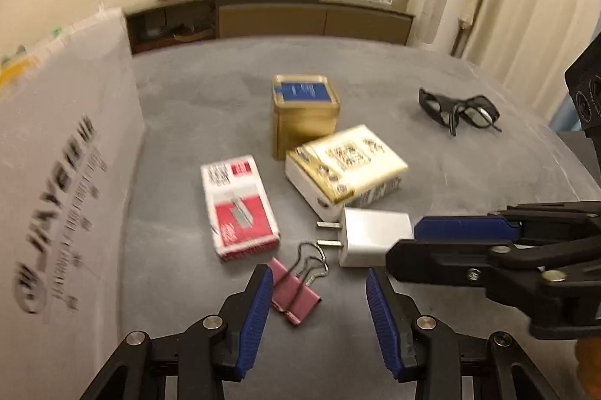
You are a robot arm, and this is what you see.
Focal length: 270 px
[request] With respect to the picture, does the white cardboard box at x=240, y=216 head down or up to reach the gold tin at x=306, y=101?
[reply] up
[request] Is the width of the white cardboard box at x=240, y=216 small enough for fingers that open to 7.8 centimeters?
[reply] yes
